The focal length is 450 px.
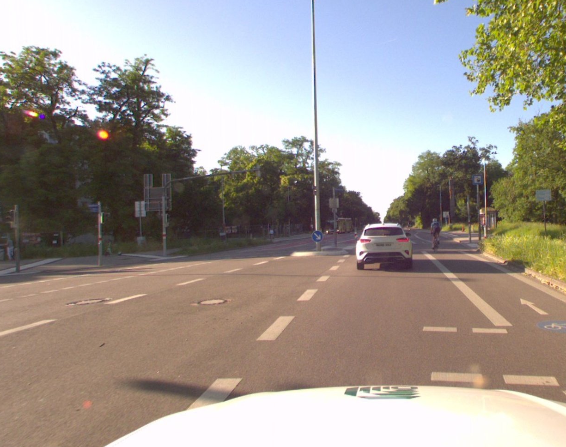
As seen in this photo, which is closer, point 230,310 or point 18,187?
point 230,310

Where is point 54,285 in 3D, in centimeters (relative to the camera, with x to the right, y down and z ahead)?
(-648, 180, 1501)

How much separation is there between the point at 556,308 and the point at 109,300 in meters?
8.68

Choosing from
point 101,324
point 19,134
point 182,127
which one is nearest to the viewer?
point 101,324

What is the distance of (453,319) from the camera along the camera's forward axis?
256 inches

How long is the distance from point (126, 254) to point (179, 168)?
23759mm

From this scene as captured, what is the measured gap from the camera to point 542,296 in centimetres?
800

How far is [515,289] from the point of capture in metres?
8.85

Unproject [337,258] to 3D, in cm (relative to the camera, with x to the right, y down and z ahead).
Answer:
(247, 149, 1925)

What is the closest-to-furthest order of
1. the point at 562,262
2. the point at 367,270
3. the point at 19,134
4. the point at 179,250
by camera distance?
the point at 562,262, the point at 367,270, the point at 179,250, the point at 19,134

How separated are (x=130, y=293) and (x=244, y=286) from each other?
2.51 m

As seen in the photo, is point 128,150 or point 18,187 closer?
point 18,187

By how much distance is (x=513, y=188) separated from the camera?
63.1m

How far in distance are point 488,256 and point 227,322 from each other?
12363mm

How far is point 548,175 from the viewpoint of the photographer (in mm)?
56784

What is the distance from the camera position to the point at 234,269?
16.1m

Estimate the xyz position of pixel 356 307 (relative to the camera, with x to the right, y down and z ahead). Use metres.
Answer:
(1.33, 1.45, 7.80)

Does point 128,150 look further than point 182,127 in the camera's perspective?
No

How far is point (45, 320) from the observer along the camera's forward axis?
837 centimetres

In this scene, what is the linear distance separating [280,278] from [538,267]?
707 centimetres

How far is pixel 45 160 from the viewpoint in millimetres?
40370

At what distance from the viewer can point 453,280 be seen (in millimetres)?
10423

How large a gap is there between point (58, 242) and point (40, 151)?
7.64 metres
